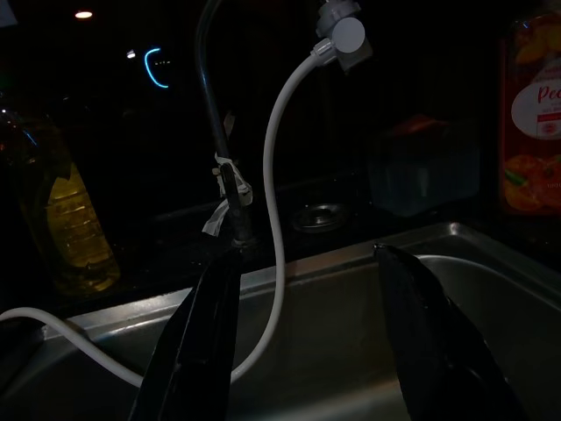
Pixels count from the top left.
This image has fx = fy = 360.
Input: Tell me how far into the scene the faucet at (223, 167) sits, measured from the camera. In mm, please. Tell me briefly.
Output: Seen from the camera, the faucet at (223, 167) lies at a depth of 375 millimeters.
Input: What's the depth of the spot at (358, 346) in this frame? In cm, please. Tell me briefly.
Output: The distance from the camera to the spot at (358, 346) is 42.9 centimeters.
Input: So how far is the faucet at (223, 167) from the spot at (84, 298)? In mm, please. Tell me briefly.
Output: A string stretched from the faucet at (223, 167) to the spot at (84, 298) would measure 234 millimeters.
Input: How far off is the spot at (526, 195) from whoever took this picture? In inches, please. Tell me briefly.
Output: Measured from the camera, the spot at (526, 195) is 14.5 inches away.
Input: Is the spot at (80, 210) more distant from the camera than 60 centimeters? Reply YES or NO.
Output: NO
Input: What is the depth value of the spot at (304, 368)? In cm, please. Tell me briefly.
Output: Relative to the camera, the spot at (304, 368) sits at a depth of 42.2 centimeters.
